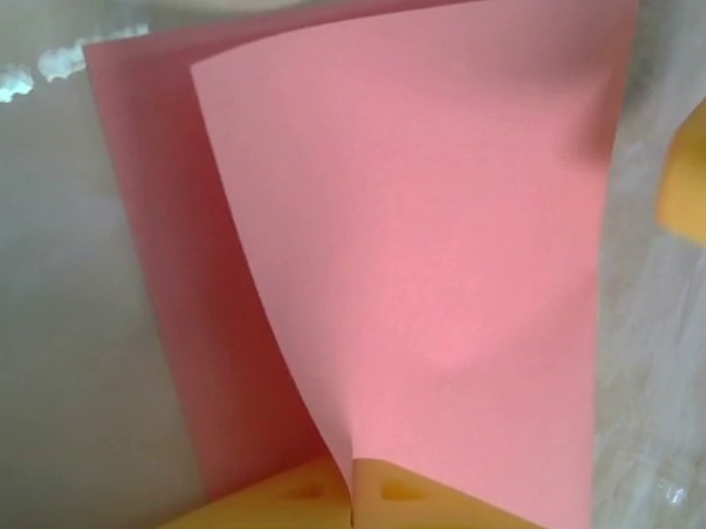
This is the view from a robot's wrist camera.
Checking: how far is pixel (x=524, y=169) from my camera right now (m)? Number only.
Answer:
0.121
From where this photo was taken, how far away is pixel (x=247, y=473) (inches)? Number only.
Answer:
3.3
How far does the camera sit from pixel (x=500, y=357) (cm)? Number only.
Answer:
12.7
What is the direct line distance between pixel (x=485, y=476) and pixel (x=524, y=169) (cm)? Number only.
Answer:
6.1
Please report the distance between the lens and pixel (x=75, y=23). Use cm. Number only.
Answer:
5.8
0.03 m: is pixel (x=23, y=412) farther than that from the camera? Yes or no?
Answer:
Yes.
